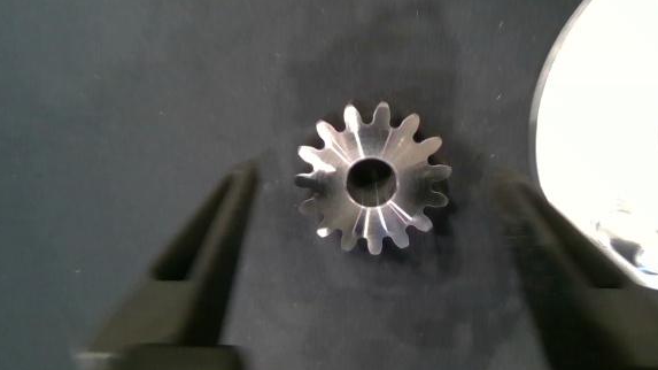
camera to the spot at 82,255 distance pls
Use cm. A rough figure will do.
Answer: Roughly 17cm from the viewpoint.
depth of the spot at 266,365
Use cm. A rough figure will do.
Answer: Depth: 18cm.
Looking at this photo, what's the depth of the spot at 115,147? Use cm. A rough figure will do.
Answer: Roughly 15cm from the viewpoint.
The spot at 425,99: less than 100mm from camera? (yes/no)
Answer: no
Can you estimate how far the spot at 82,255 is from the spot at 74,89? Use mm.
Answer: Best guess: 73mm.
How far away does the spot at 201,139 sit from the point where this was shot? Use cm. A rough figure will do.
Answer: Estimated at 15cm.
